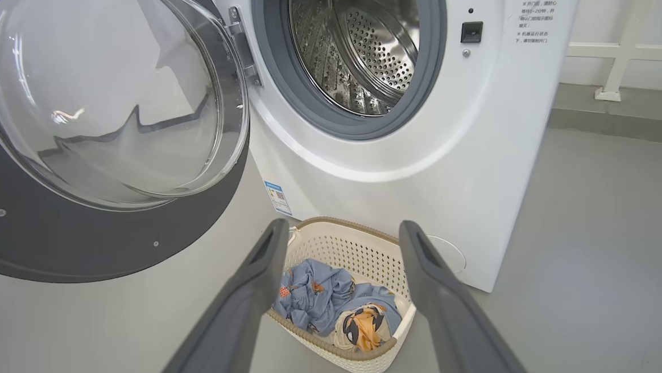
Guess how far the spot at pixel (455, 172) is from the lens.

Around 396 millimeters.

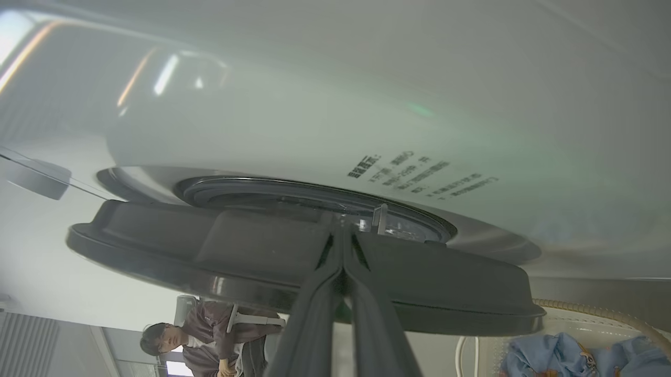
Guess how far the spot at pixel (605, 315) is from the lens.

Around 288 millimeters.

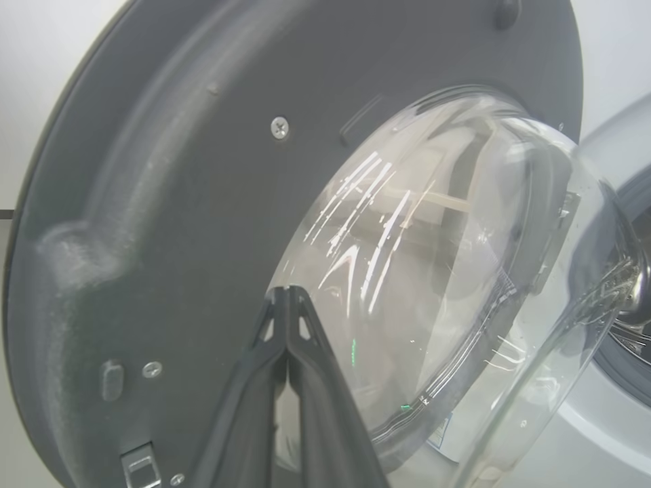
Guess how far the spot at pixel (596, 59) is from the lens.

Around 312 millimeters.

